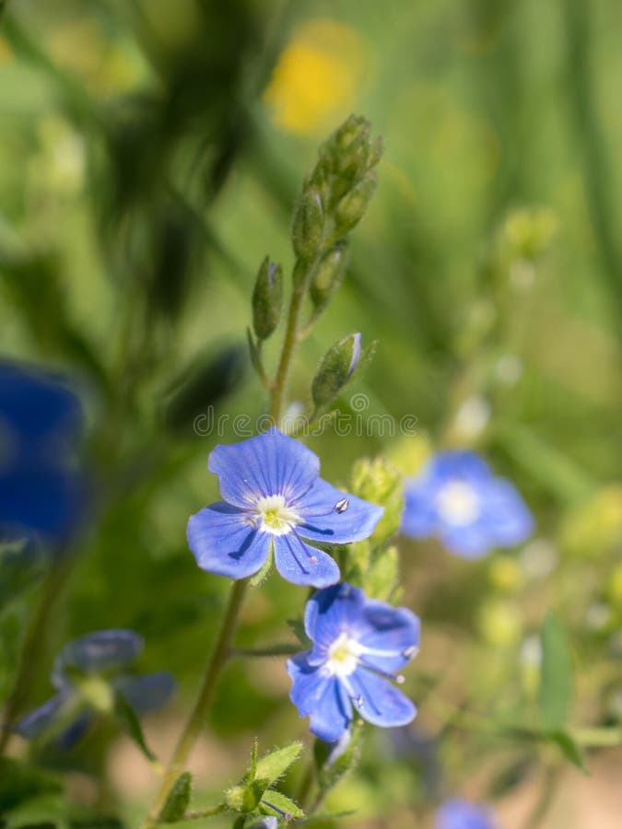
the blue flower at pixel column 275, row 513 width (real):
1 centimetre
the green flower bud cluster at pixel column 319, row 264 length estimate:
2 centimetres
